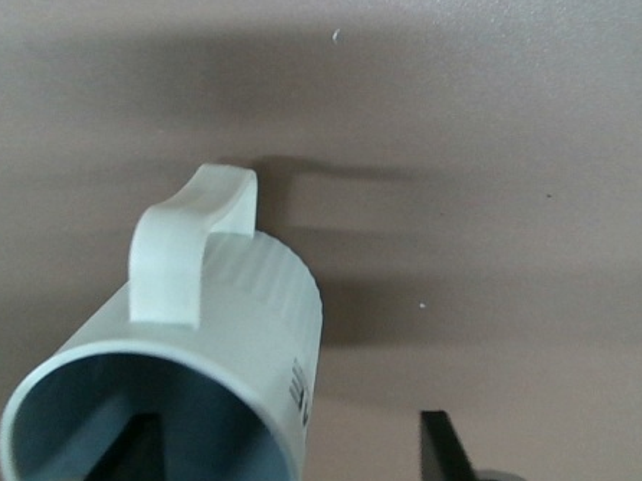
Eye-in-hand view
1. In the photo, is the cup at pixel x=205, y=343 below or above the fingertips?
Above
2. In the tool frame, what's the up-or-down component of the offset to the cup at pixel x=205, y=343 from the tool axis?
Up: 0.031 meters
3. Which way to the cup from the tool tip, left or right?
Left
